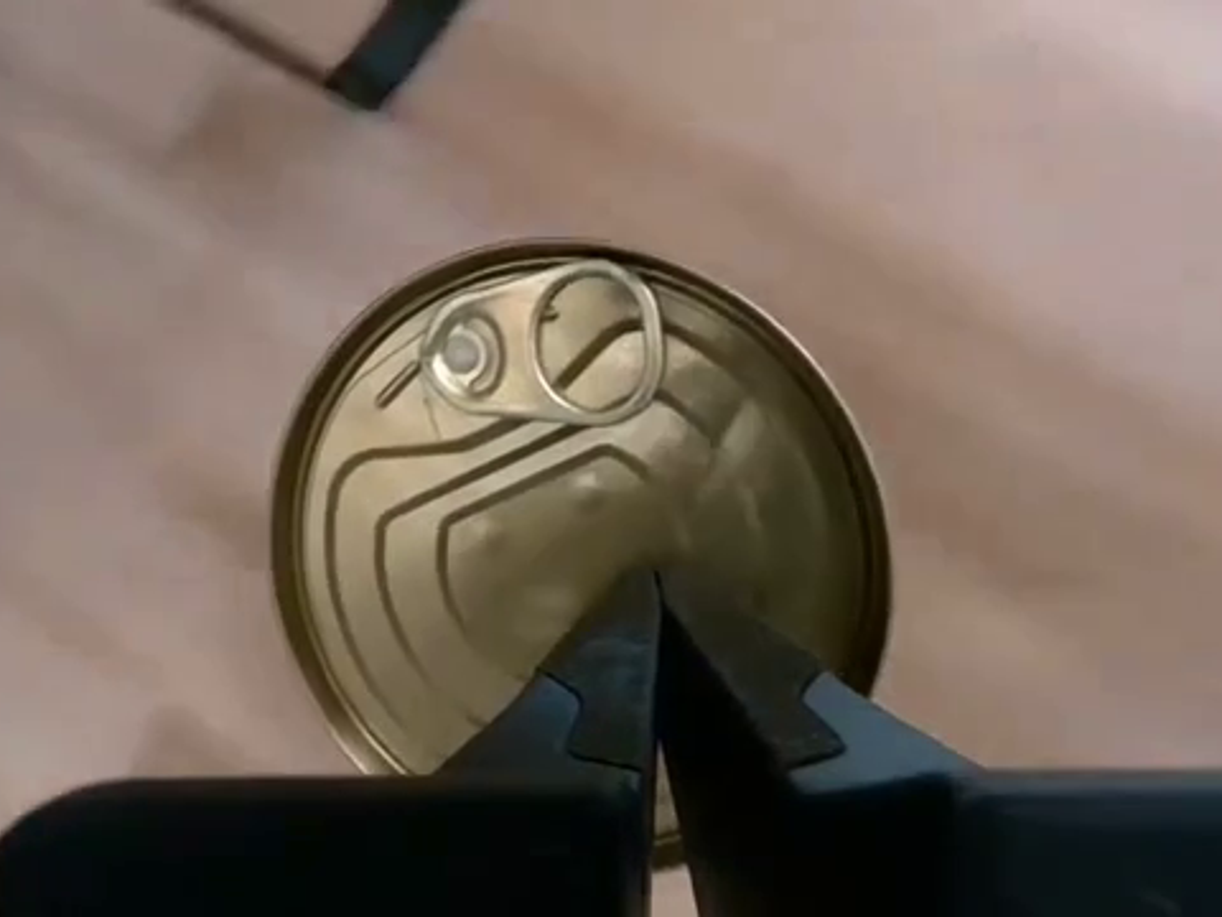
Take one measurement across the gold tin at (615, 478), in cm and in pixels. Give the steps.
Physical span ≈ 9.0 cm
Edges: (272, 543), (855, 434)
Span in the image = √((855 − 272)² + (543 − 434)²) = 593 px
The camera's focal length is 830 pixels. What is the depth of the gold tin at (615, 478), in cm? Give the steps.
Distance = focal length × physical span ÷ span in the image = 830 × 9.0 ÷ 593 = 12.6 cm
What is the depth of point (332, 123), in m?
0.144
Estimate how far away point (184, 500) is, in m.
0.162
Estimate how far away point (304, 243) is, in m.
0.148
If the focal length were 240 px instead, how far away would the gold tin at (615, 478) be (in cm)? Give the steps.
Distance = focal length × physical span ÷ span in the image = 240 × 9.0 ÷ 593 = 3.6 cm
